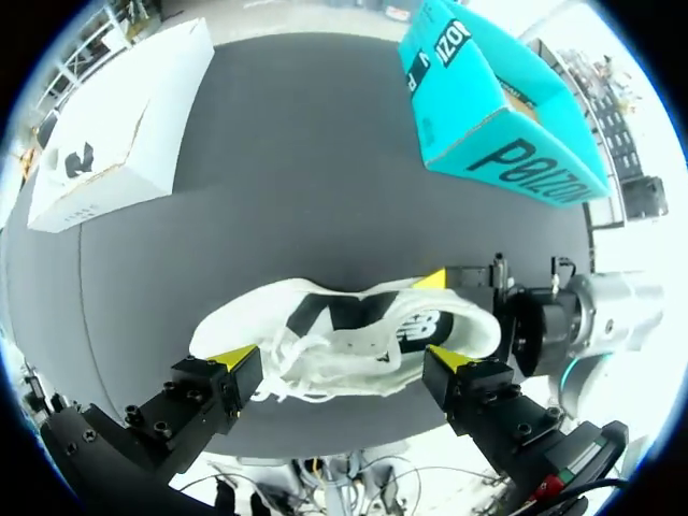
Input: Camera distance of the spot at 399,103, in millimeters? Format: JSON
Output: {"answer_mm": 266}
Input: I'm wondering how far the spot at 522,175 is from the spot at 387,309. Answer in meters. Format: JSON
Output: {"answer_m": 0.281}
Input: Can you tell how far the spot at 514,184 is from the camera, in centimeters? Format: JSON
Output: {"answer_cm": 27.0}
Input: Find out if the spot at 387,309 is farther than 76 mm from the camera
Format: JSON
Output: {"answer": true}
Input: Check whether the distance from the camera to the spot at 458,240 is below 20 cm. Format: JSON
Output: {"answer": false}
